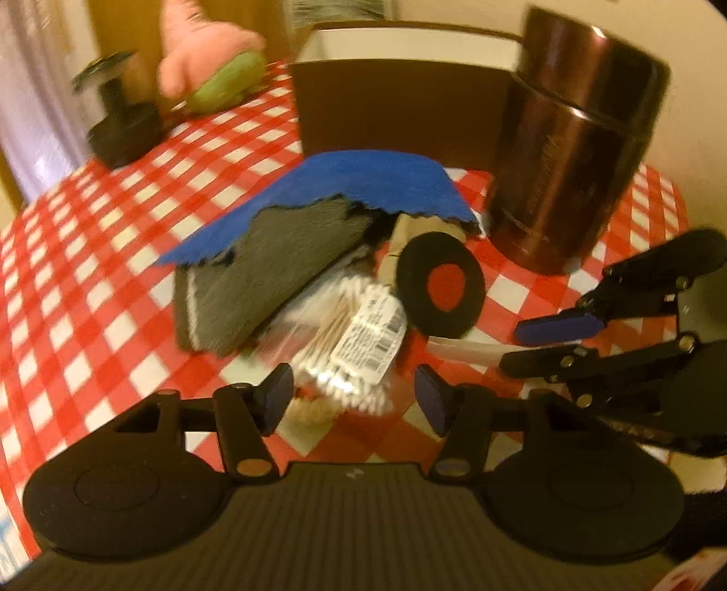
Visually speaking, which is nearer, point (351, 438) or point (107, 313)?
point (351, 438)

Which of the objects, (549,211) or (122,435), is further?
(549,211)

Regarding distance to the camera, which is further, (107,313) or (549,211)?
(107,313)

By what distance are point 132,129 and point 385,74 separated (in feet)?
1.14

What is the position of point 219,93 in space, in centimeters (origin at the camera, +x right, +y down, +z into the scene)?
(-20.2, -28.9, 41.2)

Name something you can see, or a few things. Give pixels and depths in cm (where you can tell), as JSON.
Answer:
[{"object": "blue cloth", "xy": [363, 181], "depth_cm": 22.7}, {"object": "brown open box", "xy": [395, 105], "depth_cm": 27.5}, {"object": "tablecloth", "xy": [91, 272], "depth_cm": 26.6}, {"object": "black foam ring", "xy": [438, 283]}, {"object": "tall dark metallic canister", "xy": [572, 136], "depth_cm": 16.1}, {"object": "grey cloth", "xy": [268, 282], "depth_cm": 19.0}]

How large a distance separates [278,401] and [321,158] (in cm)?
20.7

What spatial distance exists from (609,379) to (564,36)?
181 mm

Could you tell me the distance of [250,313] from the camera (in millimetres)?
185

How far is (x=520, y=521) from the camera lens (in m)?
0.04

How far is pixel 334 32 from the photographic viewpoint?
15.49 inches

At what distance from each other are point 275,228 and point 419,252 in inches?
3.63

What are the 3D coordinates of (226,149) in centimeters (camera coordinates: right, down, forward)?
(-16.1, -17.4, 37.4)

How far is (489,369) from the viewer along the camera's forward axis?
207 mm

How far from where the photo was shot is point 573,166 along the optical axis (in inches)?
6.85

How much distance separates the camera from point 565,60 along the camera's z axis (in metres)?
0.13

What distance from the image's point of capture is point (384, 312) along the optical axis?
187mm

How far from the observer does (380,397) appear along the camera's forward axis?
0.561 feet
